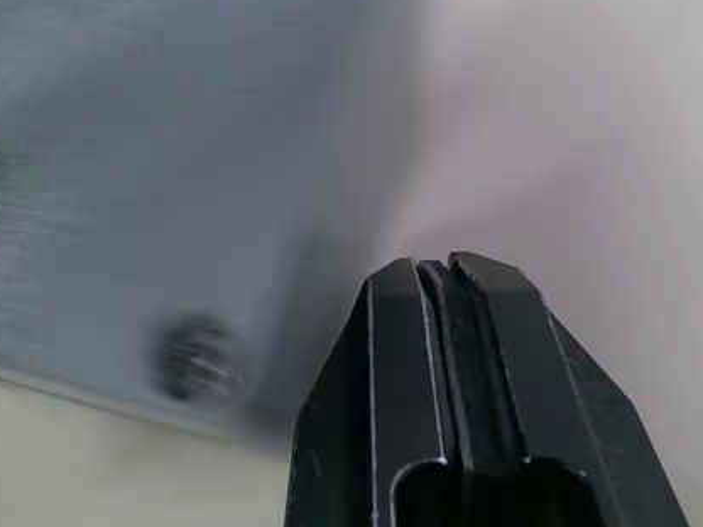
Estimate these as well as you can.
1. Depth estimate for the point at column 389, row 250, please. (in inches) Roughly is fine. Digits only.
4
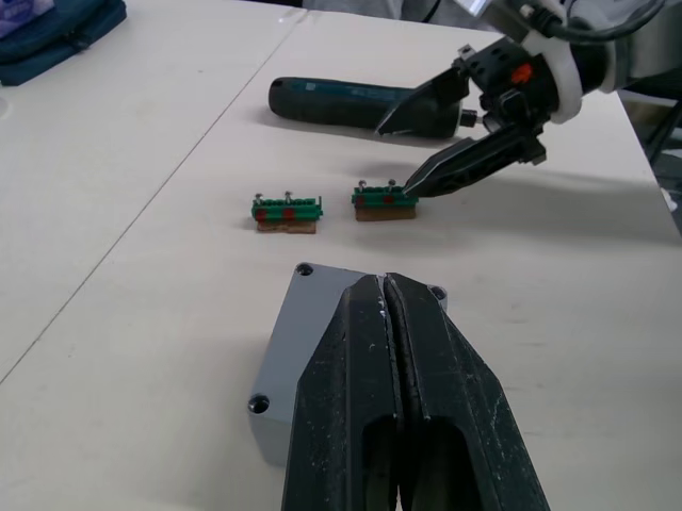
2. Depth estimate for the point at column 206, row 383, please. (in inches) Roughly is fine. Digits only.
9
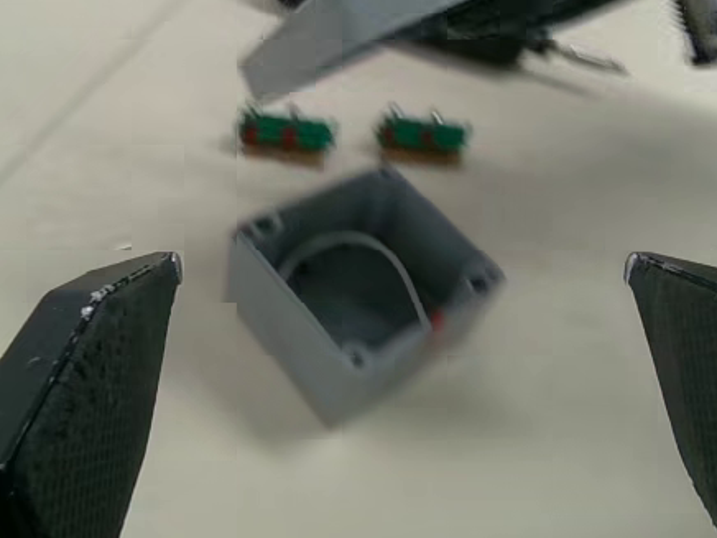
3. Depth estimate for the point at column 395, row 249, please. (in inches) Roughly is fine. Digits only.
11
